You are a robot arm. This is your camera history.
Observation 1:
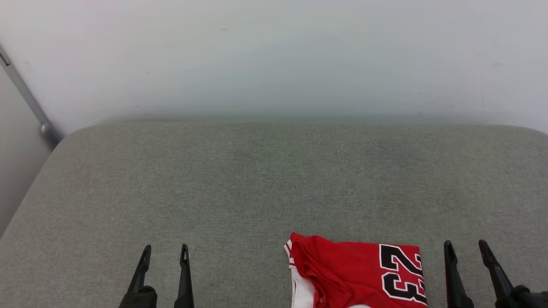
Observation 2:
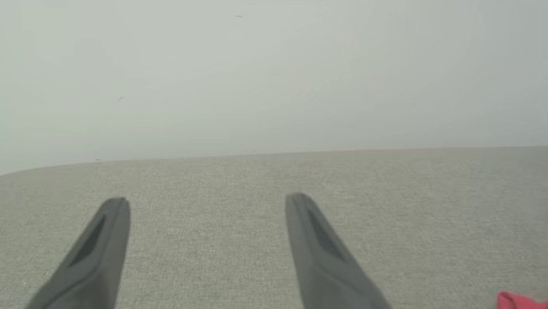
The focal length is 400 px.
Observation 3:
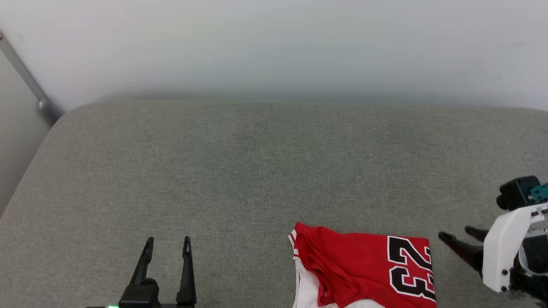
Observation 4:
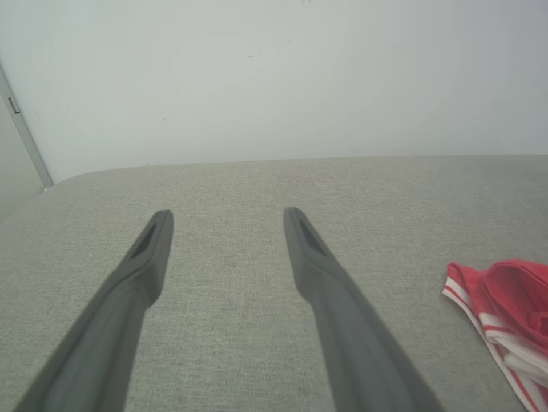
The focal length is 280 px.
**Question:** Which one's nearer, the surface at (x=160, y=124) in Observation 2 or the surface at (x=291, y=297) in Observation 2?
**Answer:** the surface at (x=291, y=297) in Observation 2

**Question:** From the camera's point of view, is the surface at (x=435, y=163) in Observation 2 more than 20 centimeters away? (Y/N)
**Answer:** Y

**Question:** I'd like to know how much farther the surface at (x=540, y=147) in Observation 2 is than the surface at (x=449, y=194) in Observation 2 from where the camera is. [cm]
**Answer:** roughly 12.4 centimeters

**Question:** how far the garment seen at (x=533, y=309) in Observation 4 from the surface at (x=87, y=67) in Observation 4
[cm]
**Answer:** roughly 77.6 centimeters

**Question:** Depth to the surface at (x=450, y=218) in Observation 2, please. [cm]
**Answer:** roughly 36.2 centimeters

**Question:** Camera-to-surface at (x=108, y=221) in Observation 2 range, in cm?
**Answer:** roughly 9.0 centimeters

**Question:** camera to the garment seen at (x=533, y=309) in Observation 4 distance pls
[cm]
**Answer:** roughly 19.5 centimeters

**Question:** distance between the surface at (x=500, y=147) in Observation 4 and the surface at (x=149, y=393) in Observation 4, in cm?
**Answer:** roughly 83.8 centimeters

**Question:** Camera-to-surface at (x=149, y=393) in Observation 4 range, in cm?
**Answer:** roughly 17.8 centimeters

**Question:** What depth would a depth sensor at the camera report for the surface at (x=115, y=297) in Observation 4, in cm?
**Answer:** roughly 6.7 centimeters

